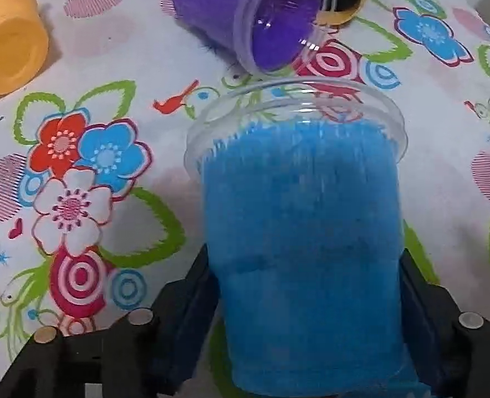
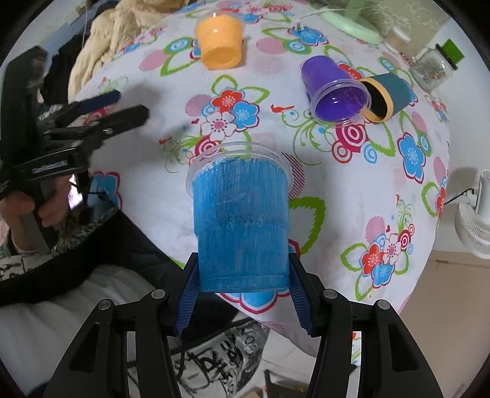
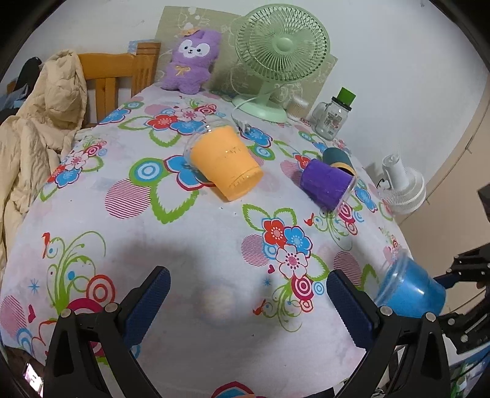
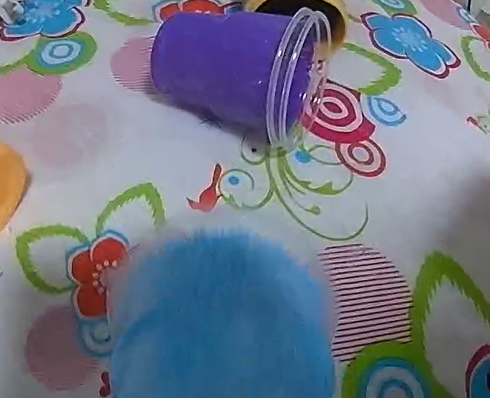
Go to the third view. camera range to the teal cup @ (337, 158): 0.328 m
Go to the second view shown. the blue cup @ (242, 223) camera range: 0.093 m
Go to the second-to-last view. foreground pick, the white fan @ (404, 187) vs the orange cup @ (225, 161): the orange cup
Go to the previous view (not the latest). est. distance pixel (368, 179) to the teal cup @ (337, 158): 0.236 m
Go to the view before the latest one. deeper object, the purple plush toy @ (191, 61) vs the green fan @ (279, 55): the purple plush toy
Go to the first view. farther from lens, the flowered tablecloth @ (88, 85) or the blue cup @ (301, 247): the flowered tablecloth
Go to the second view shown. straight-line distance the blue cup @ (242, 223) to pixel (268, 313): 0.147 m
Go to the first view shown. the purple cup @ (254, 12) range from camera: 0.137 m
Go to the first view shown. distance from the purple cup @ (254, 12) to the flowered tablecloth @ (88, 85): 0.106 m
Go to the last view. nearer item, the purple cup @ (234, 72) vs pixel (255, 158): the purple cup @ (234, 72)
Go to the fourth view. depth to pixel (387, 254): 0.223 m
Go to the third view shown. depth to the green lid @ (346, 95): 0.435 m
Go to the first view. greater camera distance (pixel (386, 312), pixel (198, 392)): pixel (198, 392)
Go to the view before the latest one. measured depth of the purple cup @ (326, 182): 0.254 m
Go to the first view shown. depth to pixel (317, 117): 0.089 m
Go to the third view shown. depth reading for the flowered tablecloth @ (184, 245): 0.174 m
